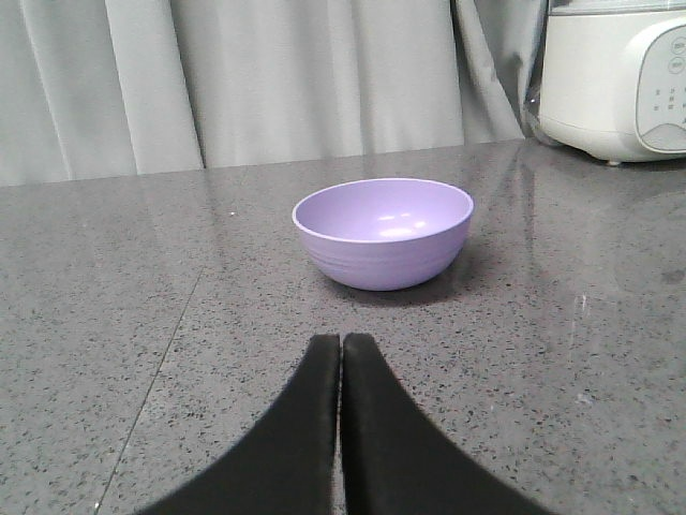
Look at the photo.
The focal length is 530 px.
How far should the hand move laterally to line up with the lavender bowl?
right by 0.017 m
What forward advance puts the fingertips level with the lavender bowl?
0.323 m
